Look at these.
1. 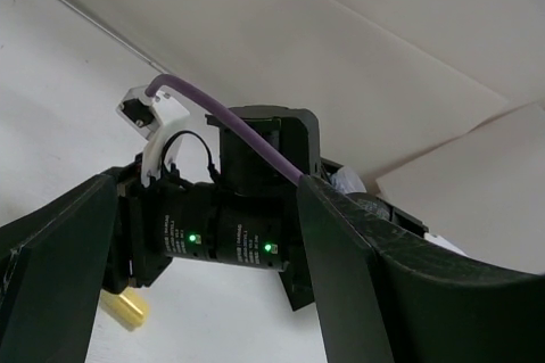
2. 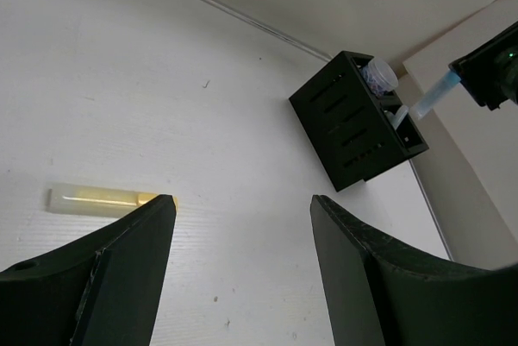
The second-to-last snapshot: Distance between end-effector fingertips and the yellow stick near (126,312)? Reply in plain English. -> From the end effector fingertips to the yellow stick near (126,312) it is 12.2 inches.
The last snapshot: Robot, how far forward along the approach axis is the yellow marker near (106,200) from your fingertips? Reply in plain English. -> Along the gripper's pointing direction, the yellow marker near (106,200) lies ahead of the fingertips by 3.6 inches.
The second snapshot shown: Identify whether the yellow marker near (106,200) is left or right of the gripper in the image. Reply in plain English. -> The lateral correction needed for the yellow marker near (106,200) is to the left.
